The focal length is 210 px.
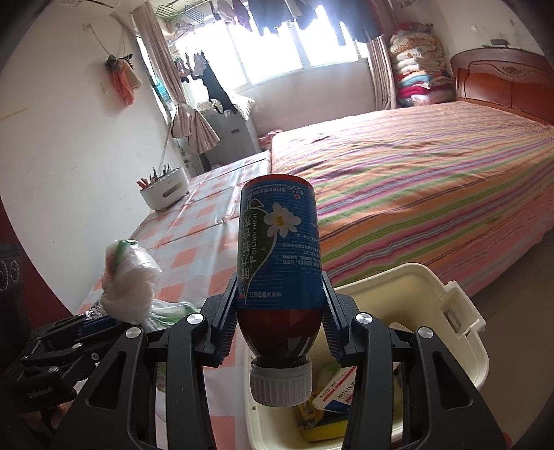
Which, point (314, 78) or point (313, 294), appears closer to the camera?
point (313, 294)

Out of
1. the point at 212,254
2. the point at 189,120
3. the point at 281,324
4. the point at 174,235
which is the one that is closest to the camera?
the point at 281,324

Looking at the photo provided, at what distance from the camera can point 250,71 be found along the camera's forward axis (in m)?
2.130

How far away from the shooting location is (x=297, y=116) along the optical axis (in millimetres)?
2428

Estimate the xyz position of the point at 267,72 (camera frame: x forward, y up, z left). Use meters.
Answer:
(2.156, 1.936, 0.133)

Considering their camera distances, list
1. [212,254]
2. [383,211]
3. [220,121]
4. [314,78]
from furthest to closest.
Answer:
[314,78], [220,121], [212,254], [383,211]

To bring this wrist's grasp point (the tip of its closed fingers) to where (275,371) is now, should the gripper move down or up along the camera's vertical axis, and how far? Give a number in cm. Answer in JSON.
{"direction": "down", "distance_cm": 2.7}

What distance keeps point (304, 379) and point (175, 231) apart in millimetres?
562

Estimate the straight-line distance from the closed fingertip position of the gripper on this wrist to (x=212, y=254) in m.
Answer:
0.282

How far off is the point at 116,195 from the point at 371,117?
1.502m

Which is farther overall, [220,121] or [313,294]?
[220,121]

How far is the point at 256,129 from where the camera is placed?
249.8 cm

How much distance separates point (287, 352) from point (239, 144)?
2249 millimetres

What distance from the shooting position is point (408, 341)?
0.064m

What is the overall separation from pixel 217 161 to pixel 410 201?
2.154m

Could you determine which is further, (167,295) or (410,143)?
(410,143)

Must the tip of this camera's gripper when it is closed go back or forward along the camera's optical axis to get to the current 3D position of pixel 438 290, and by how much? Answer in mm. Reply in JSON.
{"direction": "forward", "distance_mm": 40}

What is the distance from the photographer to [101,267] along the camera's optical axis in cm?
66.4

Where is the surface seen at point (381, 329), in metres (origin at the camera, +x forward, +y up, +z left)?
(0.067, -0.039, -0.039)

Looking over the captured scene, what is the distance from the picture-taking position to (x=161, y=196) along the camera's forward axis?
740mm

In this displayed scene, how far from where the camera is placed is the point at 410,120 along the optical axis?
818mm

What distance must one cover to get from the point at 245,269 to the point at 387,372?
71mm

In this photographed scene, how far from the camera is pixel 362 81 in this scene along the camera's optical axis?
7.049ft

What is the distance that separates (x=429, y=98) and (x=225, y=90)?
206.2cm

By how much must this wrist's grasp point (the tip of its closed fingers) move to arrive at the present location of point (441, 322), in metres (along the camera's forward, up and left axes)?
(0.032, -0.067, -0.175)

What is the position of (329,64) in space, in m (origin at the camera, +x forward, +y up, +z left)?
(2.068, 2.057, -0.643)

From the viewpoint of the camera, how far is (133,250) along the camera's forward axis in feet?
0.347
